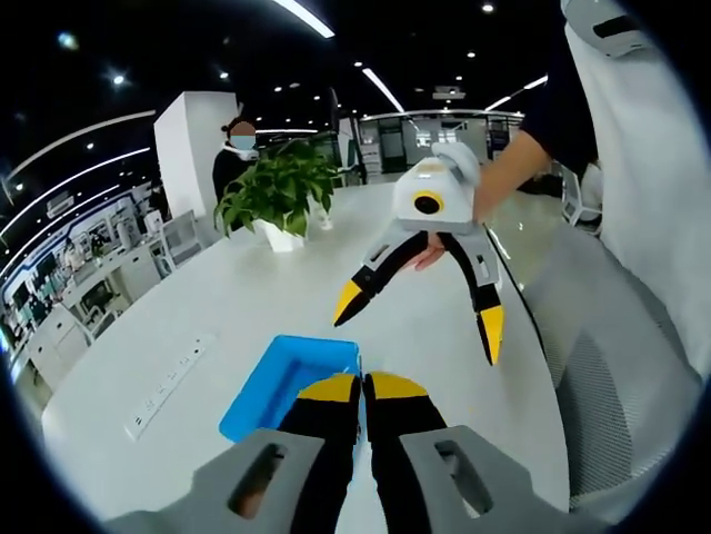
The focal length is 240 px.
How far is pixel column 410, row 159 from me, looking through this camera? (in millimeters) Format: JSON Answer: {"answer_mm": 5531}
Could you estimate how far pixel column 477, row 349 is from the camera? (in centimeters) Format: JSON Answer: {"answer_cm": 29.0}
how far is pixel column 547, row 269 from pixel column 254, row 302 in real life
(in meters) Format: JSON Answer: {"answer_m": 0.600}
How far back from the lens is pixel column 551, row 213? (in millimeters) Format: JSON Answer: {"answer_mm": 3106}
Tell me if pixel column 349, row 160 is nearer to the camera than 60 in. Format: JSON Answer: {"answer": false}
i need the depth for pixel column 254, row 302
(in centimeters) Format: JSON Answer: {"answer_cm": 49.3}
